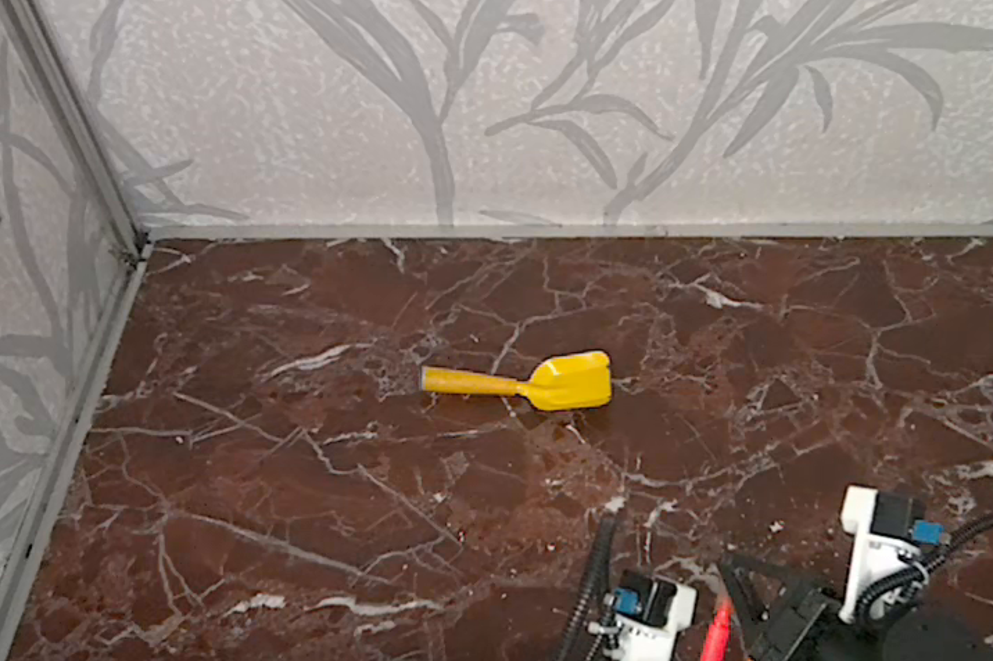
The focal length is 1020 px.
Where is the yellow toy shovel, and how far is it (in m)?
(570, 380), 1.099 m
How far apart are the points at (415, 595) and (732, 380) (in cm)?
40.4
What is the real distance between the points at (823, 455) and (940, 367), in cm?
18.2
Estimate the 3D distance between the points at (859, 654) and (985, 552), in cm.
38.6
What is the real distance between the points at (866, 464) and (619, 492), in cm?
25.4
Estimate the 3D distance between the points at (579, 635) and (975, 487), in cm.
60.5
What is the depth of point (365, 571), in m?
0.960
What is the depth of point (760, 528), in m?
0.989
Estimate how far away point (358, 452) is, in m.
1.045
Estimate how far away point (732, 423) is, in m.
1.070
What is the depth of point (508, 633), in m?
0.921
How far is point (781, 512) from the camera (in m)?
1.007
